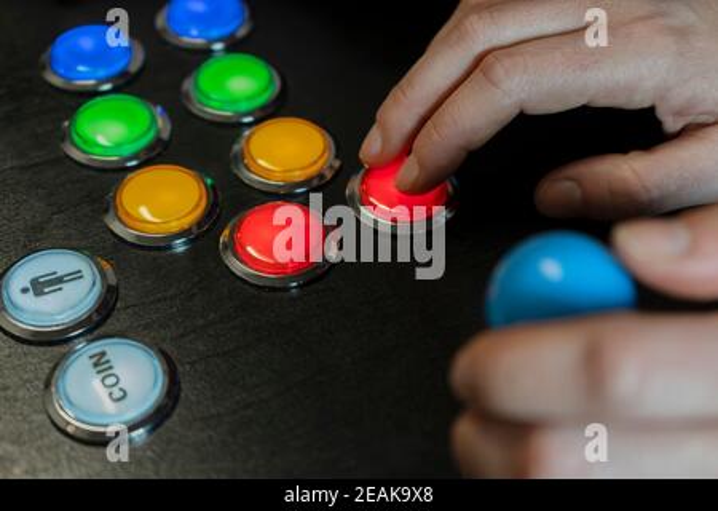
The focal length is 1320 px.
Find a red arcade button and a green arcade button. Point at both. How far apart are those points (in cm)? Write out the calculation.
Red arcade button: pixel (275, 245), depth ≈ 37.3 cm
Green arcade button: pixel (115, 131), depth ≈ 40.1 cm
Offset across the image ≈ 6.1 cm
Depth offset = 40.1 − 37.3 = 2.8 cm
Straight-line distance = √(offset across the image² + depth offset²) = √(6.1² + 2.8²) = 6.7 cm
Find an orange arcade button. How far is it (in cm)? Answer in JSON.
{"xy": [161, 206], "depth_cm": 38.1}
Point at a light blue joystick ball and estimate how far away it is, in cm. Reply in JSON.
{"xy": [557, 280], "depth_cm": 31.7}
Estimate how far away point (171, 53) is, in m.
0.435
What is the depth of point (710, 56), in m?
0.402
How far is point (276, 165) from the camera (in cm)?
39.4
